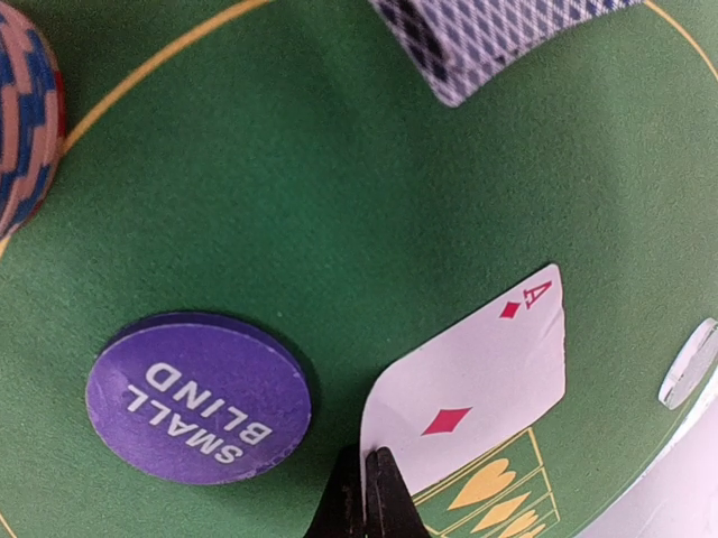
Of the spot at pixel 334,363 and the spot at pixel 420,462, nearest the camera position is the spot at pixel 334,363.
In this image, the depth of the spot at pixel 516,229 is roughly 77 millimetres.
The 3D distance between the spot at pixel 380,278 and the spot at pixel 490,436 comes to 75 millimetres.
